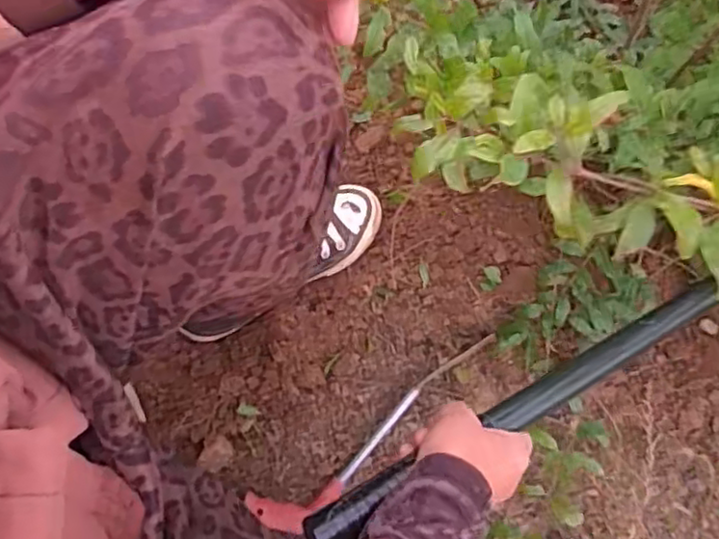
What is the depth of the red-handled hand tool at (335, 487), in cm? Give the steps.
Opposite edges: (245, 505), (495, 338)
Physical size across the view ≈ 30.1 cm
Apparent size = √((495 - 245)² + (505 - 338)²) = 301 px
Focal length ≈ 650 px
Distance from the camera = focal length × physical size / apparent size = 650 × 30.1 / 301 = 65.0 cm
